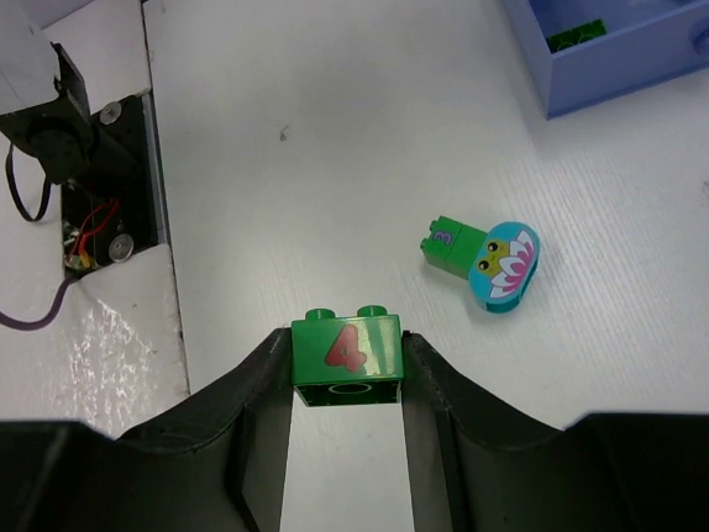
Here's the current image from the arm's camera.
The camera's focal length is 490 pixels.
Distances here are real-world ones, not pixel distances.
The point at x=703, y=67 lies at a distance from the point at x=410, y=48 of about 0.237 m.
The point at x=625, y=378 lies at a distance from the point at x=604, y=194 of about 0.136 m.
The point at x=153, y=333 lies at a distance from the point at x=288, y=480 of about 0.188 m.
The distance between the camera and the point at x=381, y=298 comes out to 0.395 m.
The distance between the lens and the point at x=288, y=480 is 0.371 m.
